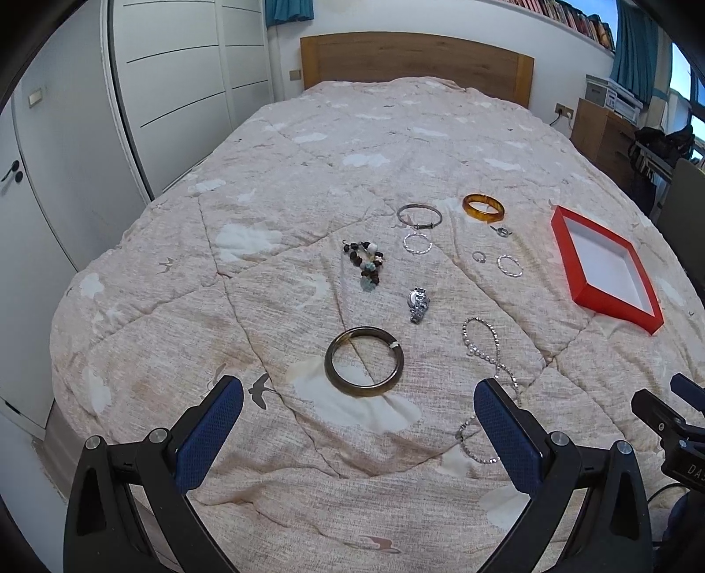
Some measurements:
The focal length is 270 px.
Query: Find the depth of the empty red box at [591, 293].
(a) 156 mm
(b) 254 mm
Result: b
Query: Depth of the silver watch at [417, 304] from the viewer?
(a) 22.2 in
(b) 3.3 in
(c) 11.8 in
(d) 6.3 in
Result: c
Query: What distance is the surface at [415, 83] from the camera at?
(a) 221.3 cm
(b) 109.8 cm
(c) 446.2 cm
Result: b
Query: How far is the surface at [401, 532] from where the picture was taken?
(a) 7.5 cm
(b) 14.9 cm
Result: b
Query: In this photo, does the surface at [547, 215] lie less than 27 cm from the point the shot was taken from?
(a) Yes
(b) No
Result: b
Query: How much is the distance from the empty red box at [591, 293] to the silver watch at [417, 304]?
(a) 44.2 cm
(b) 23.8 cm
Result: b
